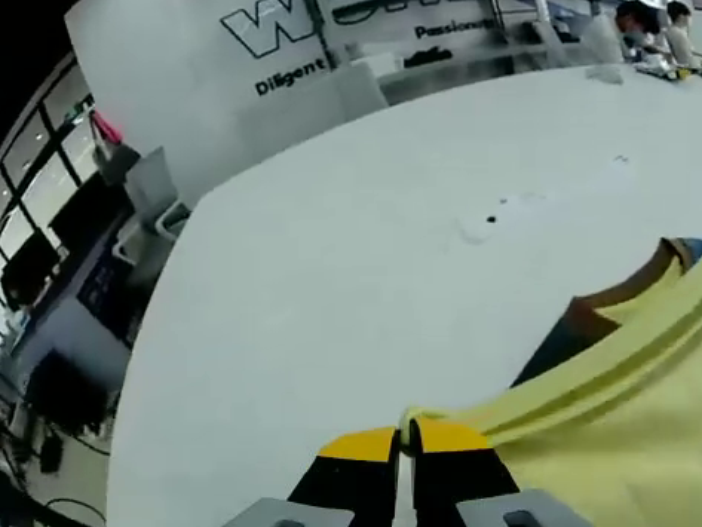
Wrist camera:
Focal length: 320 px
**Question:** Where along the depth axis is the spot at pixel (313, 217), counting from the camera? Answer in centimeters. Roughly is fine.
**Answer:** The spot at pixel (313, 217) sits about 41 centimeters away.

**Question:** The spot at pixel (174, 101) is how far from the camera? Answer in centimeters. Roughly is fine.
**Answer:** I'd estimate 183 centimeters.

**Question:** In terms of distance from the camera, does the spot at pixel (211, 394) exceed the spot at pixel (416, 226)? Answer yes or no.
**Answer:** No.

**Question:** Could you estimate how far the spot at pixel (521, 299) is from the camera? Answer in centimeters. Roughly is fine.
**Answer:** Depth: 20 centimeters.

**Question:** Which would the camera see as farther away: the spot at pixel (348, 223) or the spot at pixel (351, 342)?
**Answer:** the spot at pixel (348, 223)

